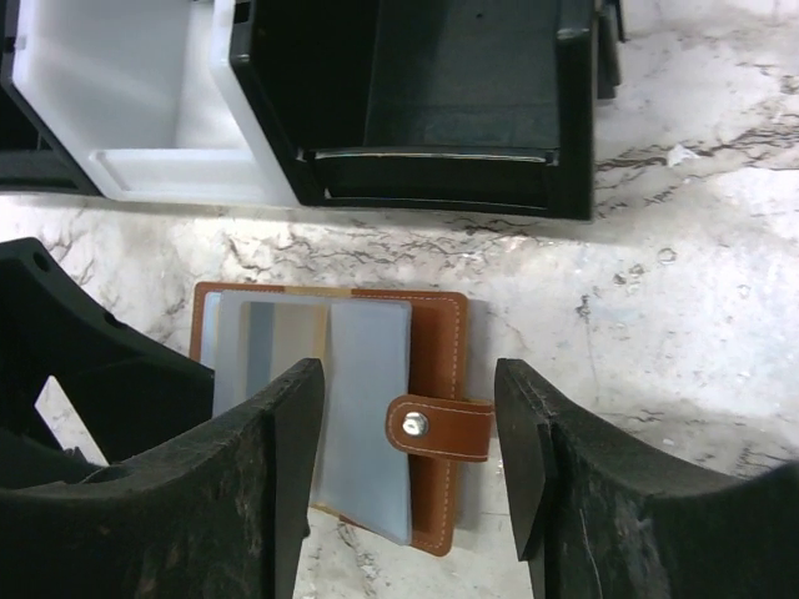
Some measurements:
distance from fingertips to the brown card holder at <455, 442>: 57 mm
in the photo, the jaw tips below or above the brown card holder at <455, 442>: above
